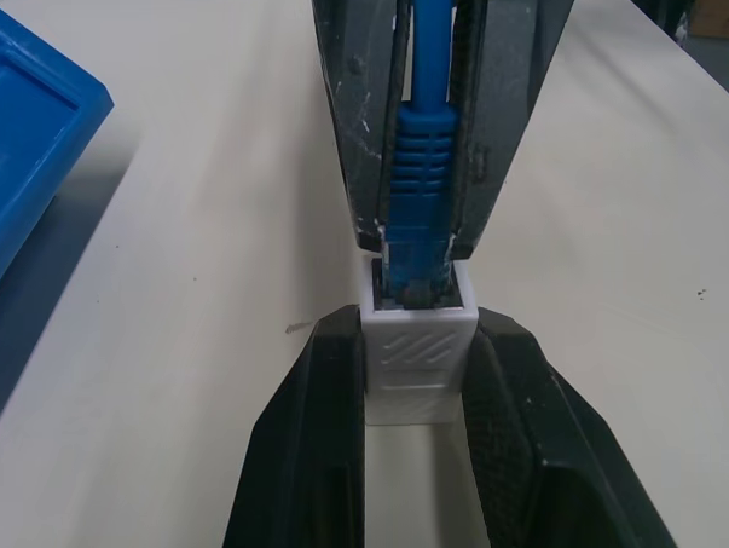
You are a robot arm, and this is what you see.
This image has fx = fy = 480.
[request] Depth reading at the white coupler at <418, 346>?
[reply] 3.3 in
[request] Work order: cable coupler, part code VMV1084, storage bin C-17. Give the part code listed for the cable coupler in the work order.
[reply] VMV1084
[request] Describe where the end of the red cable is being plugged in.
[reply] The cable is blue, not red, and its end is at the opening on top of the small white block.
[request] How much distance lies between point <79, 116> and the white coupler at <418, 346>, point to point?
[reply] 4.6 in
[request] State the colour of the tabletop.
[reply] White
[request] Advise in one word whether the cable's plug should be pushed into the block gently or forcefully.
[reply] Gently
